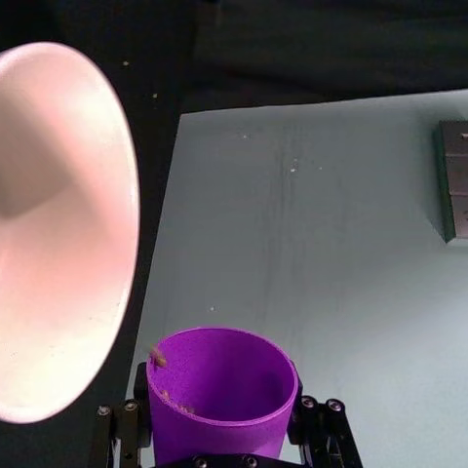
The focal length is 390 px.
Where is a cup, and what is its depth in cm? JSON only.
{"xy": [8, 194], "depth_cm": 19.7}
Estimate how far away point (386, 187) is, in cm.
78.9
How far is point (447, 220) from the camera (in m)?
0.734
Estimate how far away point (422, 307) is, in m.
0.690
